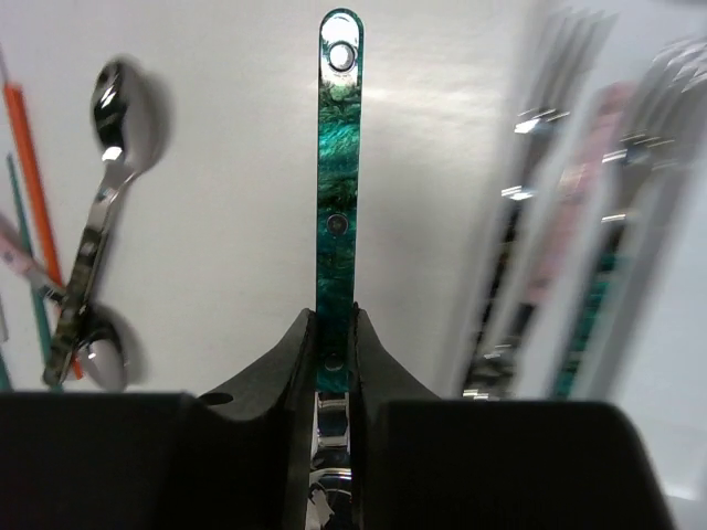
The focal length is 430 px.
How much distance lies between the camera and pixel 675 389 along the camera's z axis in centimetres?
24.3

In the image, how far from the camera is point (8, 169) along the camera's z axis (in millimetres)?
267

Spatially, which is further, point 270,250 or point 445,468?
point 270,250

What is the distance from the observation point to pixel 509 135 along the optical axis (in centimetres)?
22.5

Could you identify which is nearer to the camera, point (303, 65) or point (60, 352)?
point (303, 65)

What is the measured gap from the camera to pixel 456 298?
9.84 inches

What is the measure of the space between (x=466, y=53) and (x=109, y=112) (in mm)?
190

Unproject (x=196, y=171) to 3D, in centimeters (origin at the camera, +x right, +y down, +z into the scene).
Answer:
(-9.3, -5.9, 25.3)

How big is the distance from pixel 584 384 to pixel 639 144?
0.441 ft

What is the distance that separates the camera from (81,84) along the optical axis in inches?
9.83

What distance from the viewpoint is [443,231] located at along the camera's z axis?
0.243 meters

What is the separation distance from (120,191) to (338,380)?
0.205 m

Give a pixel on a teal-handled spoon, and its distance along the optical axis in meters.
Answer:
(338, 166), 0.115 meters

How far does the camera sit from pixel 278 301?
10.44 inches

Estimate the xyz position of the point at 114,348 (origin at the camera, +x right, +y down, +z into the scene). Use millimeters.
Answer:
(-152, 49, 273)

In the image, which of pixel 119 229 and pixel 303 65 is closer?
pixel 303 65

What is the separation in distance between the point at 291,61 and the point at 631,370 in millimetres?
256

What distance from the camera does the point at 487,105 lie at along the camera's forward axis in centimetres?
22.5
